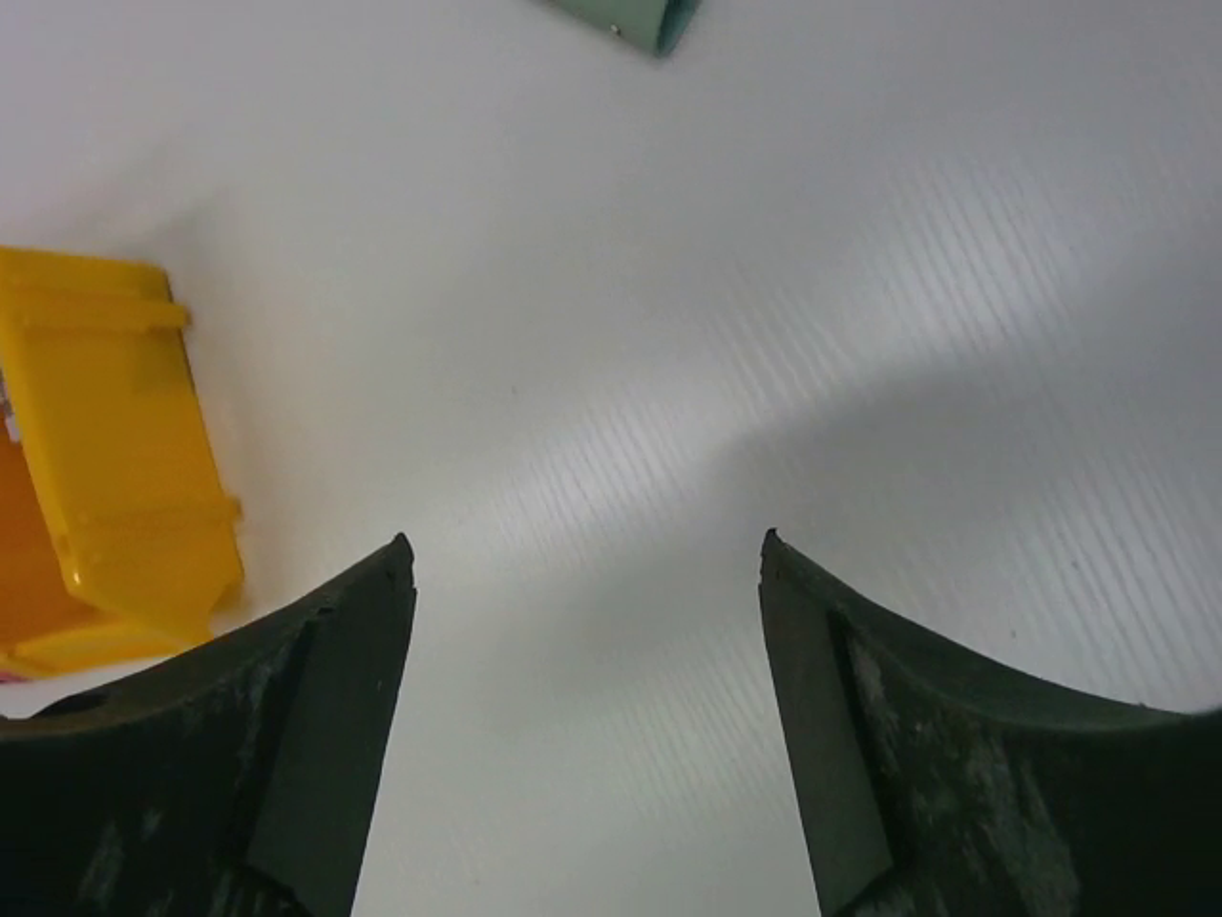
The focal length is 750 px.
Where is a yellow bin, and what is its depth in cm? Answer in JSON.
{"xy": [121, 562], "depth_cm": 27.5}
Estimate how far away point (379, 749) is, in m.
0.127
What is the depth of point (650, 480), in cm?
26.1
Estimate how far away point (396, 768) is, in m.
0.316
